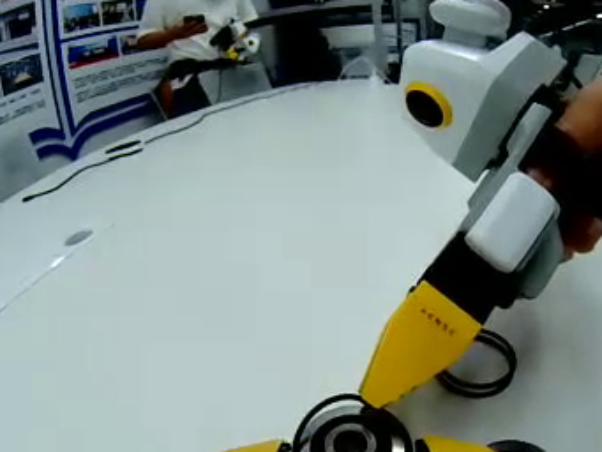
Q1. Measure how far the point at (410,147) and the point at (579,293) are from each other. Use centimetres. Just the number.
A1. 36.2

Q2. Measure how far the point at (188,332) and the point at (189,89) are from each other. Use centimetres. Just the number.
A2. 146.3

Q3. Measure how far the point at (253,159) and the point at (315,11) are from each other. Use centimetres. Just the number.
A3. 209.7

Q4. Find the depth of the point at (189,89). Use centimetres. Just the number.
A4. 146.9

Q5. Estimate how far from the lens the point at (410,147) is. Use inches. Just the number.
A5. 20.5

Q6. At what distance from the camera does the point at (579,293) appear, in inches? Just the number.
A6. 7.7

